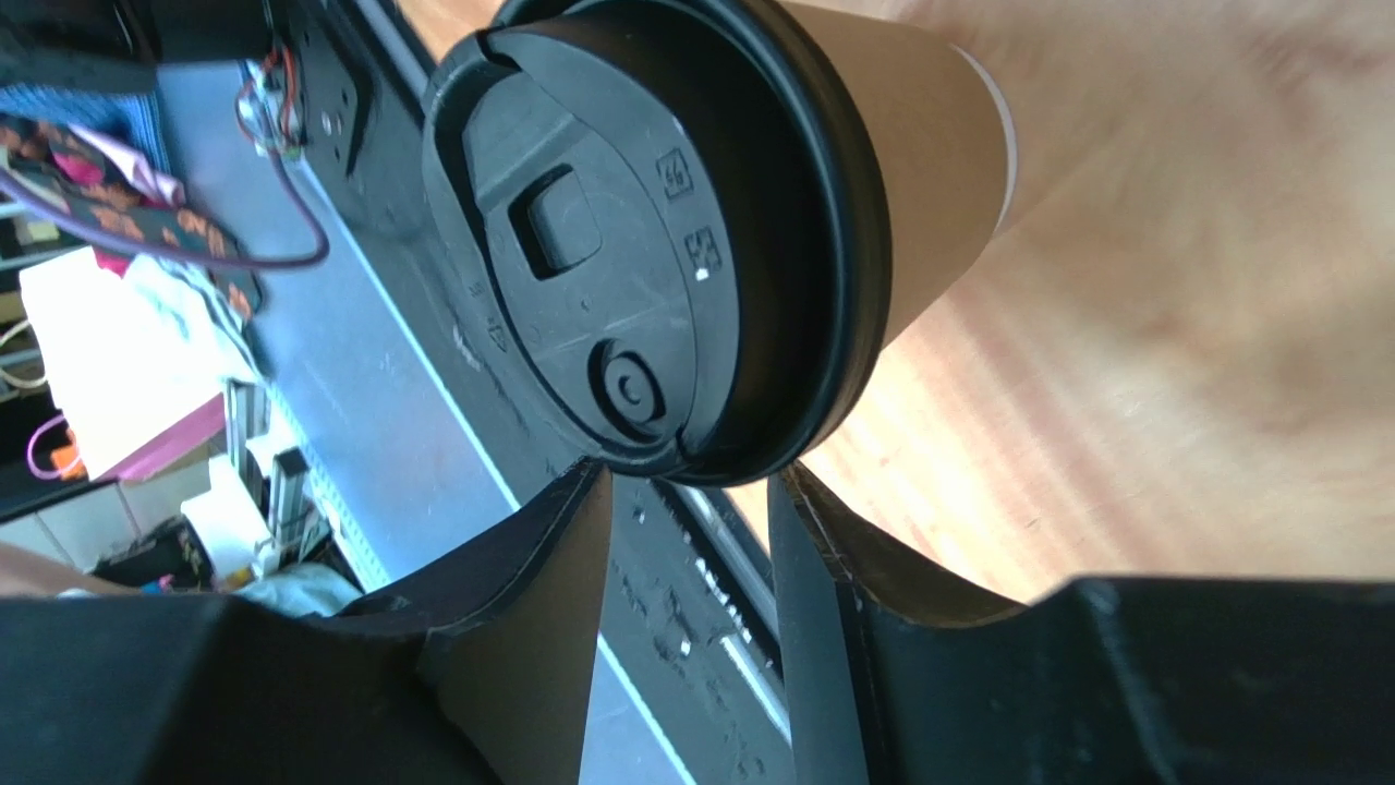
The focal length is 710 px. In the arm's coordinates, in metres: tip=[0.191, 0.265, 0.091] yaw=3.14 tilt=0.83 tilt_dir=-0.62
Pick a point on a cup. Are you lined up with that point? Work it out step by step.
Cup: pixel (719, 167)
Where the gripper would land if lowered straight down: (874, 357)
Gap right in the picture ≈ 0.029 m (measured in the arm's xy plane; from this camera angle, the point appears left of the landing spot)
Gap up in the picture ≈ 0.067 m
Picture right, in the arm's axes = (cos(yaw), sin(yaw)) = (cos(3.14), sin(3.14)) = (-1.000, 0.002)
Picture up, in the arm's axes = (-sin(yaw), cos(yaw)) = (-0.002, -1.000)
Move = gap right × picture right + gap up × picture up = 0.029 × (-1.000, 0.002) + 0.067 × (-0.002, -1.000) = (-0.029, -0.067) m
Target = tip + move = (0.191, 0.265) + (-0.029, -0.067) = (0.162, 0.198) m
Length of the move = √((-0.029)² + (-0.067)²) = 0.073 m
Lined up (within 0.02 m)? 0.073 ≥ 0.02, so no
